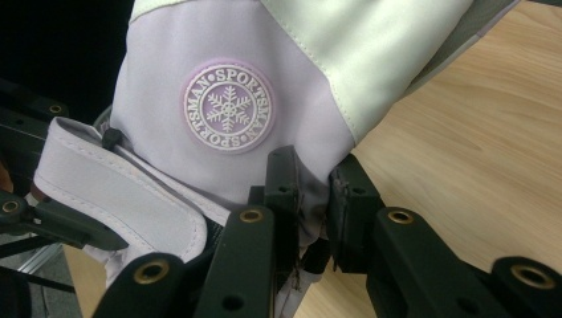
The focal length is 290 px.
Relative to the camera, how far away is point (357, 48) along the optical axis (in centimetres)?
7.9

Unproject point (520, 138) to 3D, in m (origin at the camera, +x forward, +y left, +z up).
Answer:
(0.257, -0.215, 0.018)

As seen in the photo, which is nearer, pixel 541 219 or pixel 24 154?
pixel 24 154

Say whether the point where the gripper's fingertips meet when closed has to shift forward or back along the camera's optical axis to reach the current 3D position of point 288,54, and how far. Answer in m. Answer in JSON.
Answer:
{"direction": "back", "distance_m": 0.029}

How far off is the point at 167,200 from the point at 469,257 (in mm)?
236

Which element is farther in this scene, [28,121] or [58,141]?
[28,121]

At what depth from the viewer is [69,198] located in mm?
122

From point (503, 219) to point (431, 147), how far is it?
0.083 m

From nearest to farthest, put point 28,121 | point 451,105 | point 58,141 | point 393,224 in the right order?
point 393,224 → point 58,141 → point 28,121 → point 451,105

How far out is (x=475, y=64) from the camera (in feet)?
1.003

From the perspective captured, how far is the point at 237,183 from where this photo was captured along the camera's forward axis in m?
0.098

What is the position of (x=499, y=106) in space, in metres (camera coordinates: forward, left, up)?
(0.277, -0.212, 0.050)

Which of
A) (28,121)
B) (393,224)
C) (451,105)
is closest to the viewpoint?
(393,224)

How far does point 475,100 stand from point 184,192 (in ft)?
0.993

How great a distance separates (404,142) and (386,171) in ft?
0.122

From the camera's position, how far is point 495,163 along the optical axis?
0.254 metres

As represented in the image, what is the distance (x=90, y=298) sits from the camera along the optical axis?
0.320 meters

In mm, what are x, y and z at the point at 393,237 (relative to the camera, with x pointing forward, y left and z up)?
(64, -25, -18)

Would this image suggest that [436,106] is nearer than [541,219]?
No

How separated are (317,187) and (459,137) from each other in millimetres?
243

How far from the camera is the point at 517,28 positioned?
1.016 ft

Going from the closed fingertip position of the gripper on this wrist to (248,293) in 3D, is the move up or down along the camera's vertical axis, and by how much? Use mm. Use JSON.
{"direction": "down", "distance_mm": 16}

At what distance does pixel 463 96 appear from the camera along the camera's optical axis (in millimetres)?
293

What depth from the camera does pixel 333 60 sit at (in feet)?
0.266

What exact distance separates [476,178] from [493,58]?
0.463 ft

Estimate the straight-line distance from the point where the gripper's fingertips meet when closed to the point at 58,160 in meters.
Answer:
0.101

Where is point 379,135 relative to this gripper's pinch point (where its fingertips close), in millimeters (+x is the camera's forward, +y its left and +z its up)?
(191, -96, 31)
